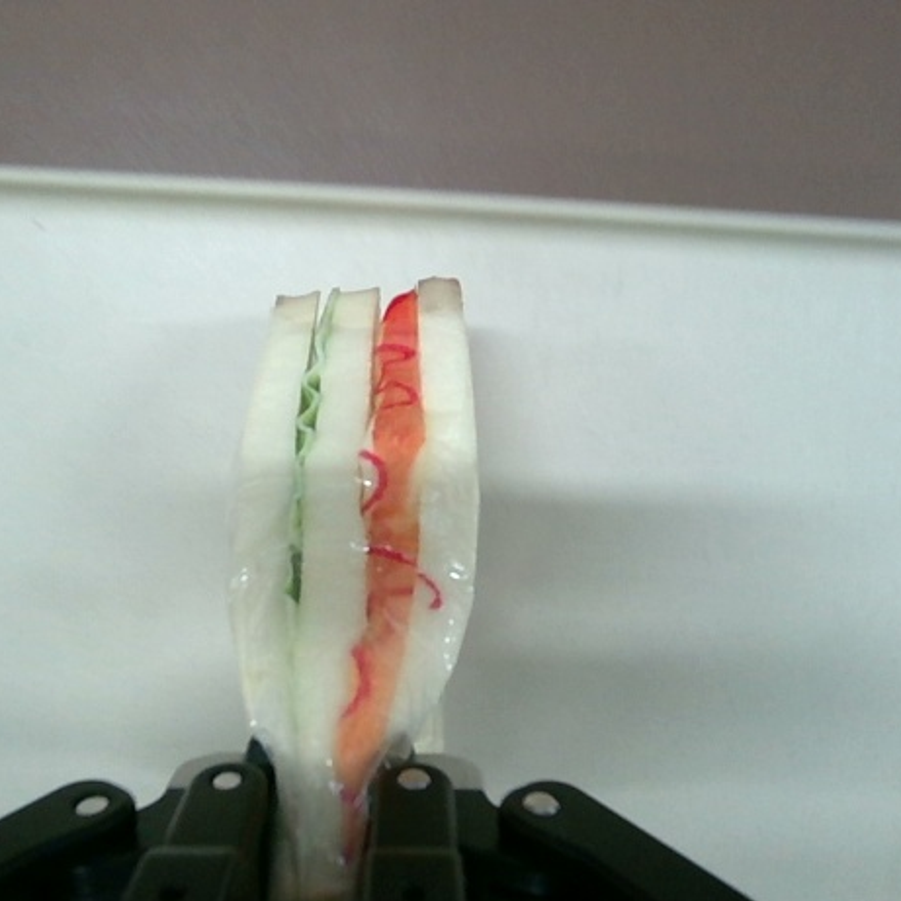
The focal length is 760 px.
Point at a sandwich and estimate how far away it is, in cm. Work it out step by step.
Pixel: (356, 587)
Edges: (228, 600), (470, 614)
Size in pixels = √((470 - 228)² + (614 - 600)²) = 242 px
Real size ≈ 4.5 cm
Depth = focal length × real size / size in pixels = 760 × 4.5 / 242 = 14.1 cm
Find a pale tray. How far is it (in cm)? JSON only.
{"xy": [749, 489], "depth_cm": 24.5}
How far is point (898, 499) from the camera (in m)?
0.25
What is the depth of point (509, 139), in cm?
22.7
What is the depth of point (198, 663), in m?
0.25
